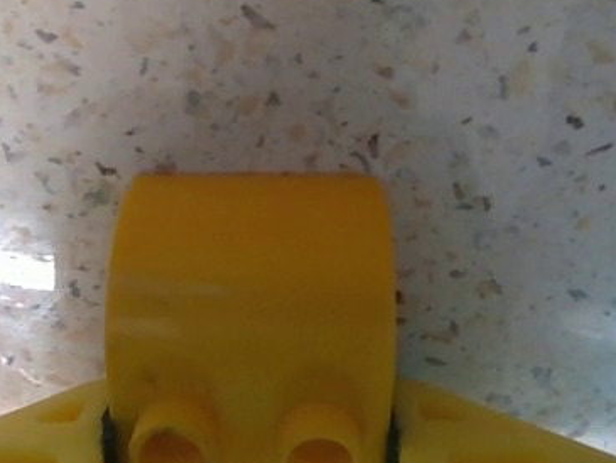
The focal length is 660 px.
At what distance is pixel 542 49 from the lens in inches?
3.09

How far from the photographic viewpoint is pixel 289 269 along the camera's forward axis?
0.073m

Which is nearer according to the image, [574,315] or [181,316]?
[181,316]

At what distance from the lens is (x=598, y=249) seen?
9.0 centimetres

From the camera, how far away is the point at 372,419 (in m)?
0.076

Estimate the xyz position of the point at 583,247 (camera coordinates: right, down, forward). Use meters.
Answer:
(0.035, 0.002, 0.090)

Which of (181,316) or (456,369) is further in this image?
(456,369)

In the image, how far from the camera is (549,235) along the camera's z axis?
0.089 m

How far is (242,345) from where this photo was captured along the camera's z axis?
7.2cm

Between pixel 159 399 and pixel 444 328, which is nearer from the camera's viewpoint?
pixel 159 399

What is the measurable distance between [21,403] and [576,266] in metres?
0.081

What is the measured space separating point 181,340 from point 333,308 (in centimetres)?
1.7

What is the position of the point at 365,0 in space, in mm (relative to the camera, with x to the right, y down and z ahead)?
(7, -27, 75)

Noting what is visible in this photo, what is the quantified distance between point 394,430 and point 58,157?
52mm

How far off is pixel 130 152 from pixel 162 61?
13 millimetres

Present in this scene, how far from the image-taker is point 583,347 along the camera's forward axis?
3.79 inches

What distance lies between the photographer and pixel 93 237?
8.7cm

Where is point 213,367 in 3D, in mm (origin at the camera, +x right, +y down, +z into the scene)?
(-10, 15, 73)

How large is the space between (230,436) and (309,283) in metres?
0.020

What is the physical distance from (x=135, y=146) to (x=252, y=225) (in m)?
0.019

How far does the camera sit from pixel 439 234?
0.289ft
